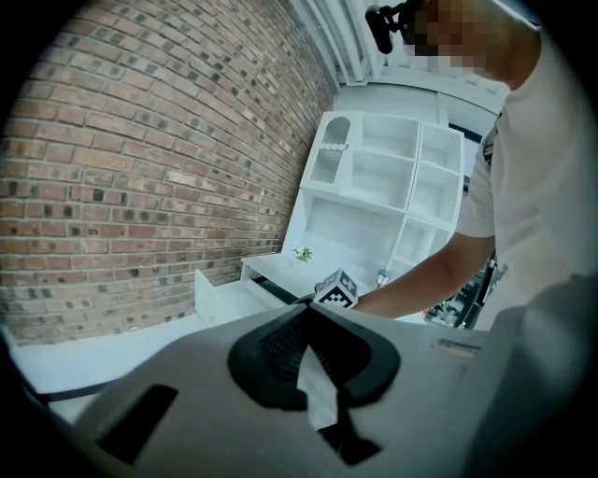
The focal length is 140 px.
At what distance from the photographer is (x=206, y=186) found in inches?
22.22

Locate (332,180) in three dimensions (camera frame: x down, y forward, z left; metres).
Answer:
(-0.438, 1.020, -0.232)

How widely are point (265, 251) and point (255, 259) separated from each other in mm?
302

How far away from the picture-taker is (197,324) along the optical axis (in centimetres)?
68.1

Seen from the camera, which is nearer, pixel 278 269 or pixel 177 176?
pixel 177 176

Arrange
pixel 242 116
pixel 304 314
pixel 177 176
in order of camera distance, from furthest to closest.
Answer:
1. pixel 242 116
2. pixel 177 176
3. pixel 304 314

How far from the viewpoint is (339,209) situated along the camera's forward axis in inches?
44.24

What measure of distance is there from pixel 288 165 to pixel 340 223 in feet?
2.005

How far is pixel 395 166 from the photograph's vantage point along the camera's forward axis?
78.4cm

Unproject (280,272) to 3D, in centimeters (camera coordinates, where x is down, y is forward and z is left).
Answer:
(18.5, 74.5, 11.3)

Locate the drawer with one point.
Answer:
(224, 297)

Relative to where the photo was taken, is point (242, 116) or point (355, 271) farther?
point (355, 271)

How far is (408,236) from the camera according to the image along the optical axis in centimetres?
86.8

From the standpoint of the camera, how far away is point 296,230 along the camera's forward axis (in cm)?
112.1

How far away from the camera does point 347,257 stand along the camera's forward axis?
1101 millimetres

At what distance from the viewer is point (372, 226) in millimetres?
1006

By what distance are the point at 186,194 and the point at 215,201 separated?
14.8cm

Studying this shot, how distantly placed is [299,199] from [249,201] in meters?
0.369
